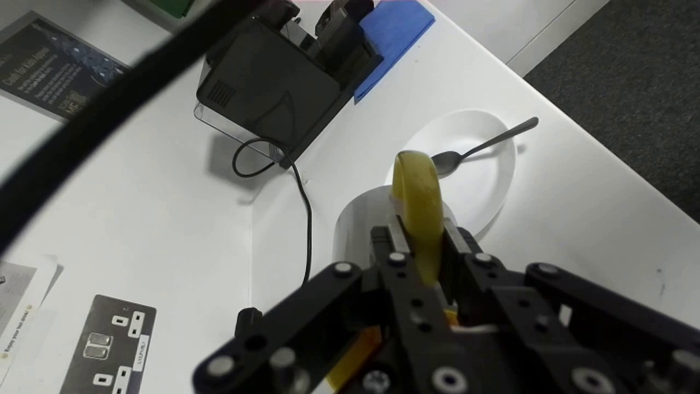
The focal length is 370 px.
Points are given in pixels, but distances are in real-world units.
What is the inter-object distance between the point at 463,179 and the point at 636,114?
113.4cm

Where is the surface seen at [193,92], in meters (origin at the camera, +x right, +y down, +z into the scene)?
(-0.424, -0.294, 1.054)

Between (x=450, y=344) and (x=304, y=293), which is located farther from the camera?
(x=304, y=293)

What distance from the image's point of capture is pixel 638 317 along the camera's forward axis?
0.10m

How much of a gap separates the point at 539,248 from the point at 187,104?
3.041 ft

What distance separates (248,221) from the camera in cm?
84.5

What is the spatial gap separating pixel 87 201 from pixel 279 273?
0.33 m

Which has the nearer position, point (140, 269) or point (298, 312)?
point (298, 312)

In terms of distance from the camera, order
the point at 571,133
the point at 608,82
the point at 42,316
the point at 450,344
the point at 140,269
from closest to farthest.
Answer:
1. the point at 450,344
2. the point at 571,133
3. the point at 42,316
4. the point at 140,269
5. the point at 608,82

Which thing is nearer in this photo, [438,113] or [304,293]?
[304,293]

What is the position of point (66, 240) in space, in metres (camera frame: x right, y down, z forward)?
(-0.404, 0.064, 0.546)

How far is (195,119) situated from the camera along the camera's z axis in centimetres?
96.9

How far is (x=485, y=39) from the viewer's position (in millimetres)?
1471

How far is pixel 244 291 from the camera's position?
0.70 metres

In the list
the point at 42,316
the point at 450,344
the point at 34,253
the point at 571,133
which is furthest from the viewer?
the point at 34,253

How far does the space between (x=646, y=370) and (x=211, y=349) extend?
1.971 feet

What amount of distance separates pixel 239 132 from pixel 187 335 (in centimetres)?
38.1

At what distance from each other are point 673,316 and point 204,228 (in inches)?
27.61

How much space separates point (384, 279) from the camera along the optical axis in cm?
11.1

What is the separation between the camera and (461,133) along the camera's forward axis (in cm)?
46.1

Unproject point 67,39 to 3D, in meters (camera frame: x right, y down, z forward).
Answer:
(-0.615, -0.350, 0.832)

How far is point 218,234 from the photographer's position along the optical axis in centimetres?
76.1

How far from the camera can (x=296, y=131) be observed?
2.499 ft
